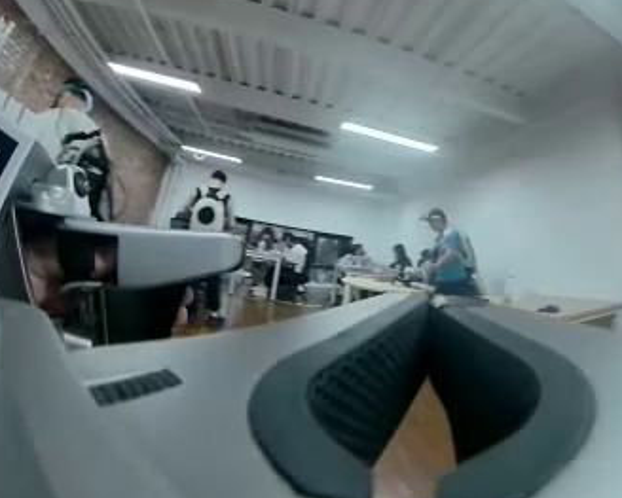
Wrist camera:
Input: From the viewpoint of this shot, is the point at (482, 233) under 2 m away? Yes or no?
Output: No.
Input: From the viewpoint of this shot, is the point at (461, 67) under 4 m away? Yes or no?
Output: Yes.
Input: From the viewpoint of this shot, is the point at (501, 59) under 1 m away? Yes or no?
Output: No.
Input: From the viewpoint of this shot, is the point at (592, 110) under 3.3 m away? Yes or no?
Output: Yes.
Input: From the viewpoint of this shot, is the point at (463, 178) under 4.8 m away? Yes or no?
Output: Yes.
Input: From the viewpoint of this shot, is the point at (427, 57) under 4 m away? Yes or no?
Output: Yes.
